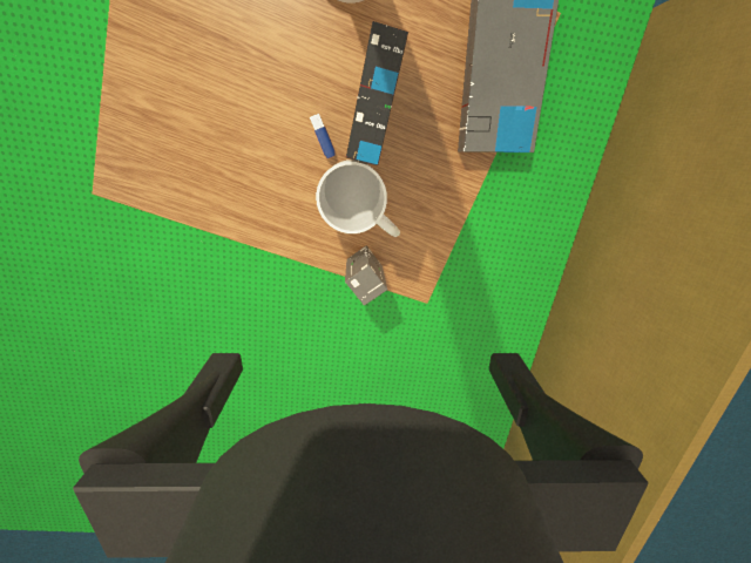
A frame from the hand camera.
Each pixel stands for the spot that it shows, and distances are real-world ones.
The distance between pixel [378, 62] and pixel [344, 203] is 9 inches.
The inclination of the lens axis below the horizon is 69°.
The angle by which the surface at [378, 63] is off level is 0°.
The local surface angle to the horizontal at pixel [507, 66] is 0°.
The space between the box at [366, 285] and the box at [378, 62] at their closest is 4 inches.
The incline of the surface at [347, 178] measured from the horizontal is 0°.
